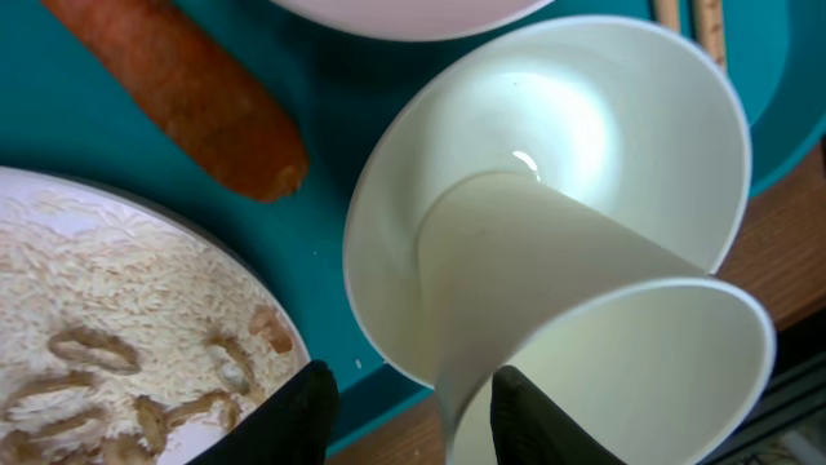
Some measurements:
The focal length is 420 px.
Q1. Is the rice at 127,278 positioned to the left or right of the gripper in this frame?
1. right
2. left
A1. 2.

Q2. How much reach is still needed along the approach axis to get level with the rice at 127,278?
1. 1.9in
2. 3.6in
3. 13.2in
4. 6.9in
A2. 1.

